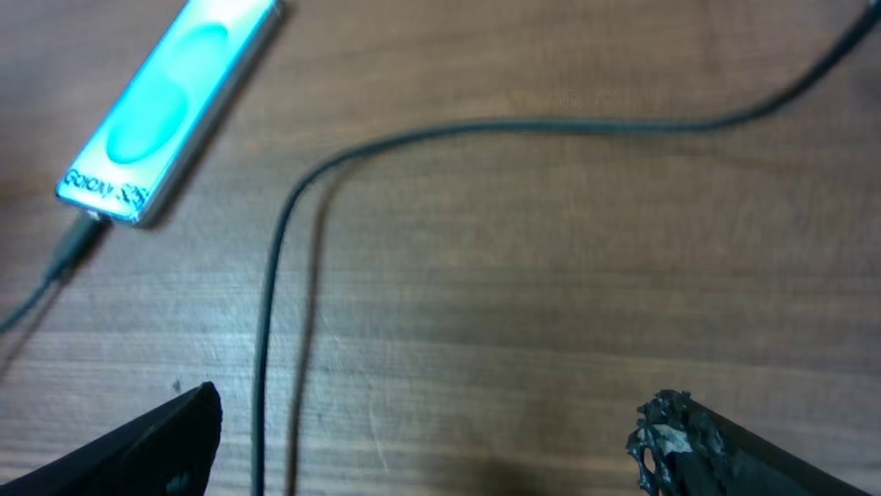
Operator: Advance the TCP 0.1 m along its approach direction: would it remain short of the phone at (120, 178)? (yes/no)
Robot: yes
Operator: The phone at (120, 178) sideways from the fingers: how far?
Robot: left: 0.151 m
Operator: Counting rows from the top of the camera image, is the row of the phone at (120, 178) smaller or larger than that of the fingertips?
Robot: smaller
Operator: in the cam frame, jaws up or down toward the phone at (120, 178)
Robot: up
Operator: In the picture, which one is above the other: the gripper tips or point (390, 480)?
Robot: the gripper tips
